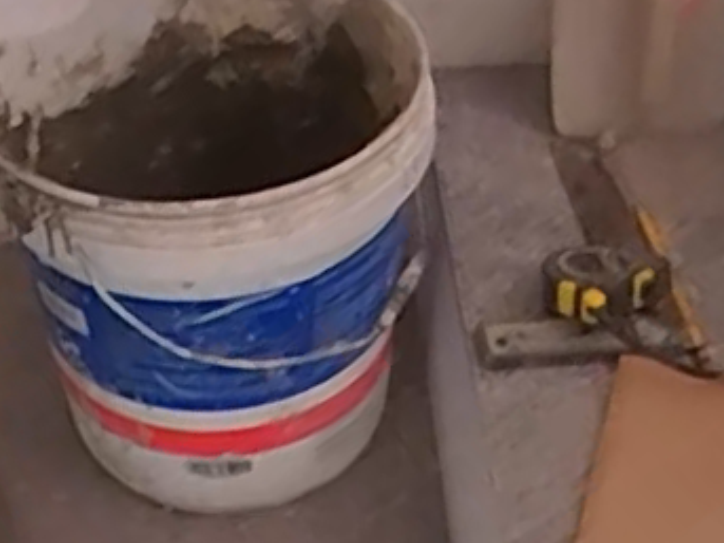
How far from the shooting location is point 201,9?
2.984 feet

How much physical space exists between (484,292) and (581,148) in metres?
0.173

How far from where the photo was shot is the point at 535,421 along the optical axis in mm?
730

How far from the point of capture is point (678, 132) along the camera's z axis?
0.963 metres

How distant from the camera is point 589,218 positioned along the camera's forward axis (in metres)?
0.865

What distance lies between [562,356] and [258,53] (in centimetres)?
35.6

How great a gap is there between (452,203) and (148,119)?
0.963ft

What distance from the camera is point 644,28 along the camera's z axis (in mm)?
932

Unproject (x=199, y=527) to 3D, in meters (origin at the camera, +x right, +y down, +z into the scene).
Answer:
(-0.124, 0.194, 0.889)

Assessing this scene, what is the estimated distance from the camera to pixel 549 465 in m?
0.704

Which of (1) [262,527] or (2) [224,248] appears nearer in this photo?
(2) [224,248]

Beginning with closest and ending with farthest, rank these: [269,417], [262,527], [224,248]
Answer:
[224,248] → [269,417] → [262,527]

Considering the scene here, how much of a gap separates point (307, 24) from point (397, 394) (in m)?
0.311

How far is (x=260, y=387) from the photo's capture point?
79.0cm

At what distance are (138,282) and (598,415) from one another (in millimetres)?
286

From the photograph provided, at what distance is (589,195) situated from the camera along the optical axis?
88.9 centimetres

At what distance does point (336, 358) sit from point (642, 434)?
0.200m

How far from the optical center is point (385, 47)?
843mm

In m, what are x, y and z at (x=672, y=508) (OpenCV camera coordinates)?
(0.168, 0.131, 0.686)

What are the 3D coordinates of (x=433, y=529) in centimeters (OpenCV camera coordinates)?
(5.1, 19.1, 89.2)

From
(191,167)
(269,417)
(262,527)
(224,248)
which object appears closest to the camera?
(224,248)

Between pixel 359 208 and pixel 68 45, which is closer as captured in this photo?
pixel 359 208
